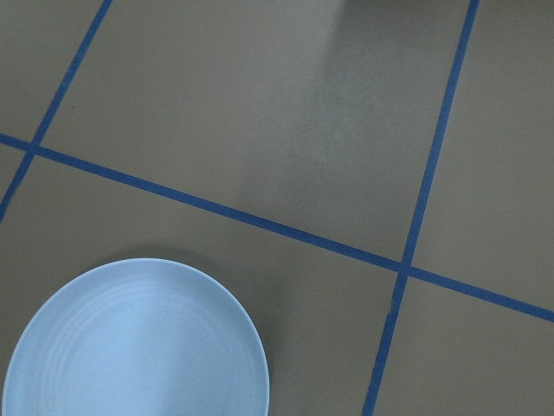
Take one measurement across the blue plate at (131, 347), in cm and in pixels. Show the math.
Physical size ≈ 20.8 cm
Edge pixels: (21, 337), (258, 337)
Size in the image = 258 - 21 = 237 px
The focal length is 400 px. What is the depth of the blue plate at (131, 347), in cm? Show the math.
Distance from the camera = focal length × physical size / size in the image = 400 × 20.8 / 237 = 35.1 cm
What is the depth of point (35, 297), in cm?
38.5
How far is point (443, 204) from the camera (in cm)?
41.2
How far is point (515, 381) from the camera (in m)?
0.38
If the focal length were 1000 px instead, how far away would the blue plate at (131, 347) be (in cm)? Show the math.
Distance from the camera = focal length × physical size / size in the image = 1000 × 20.8 / 237 = 87.8 cm
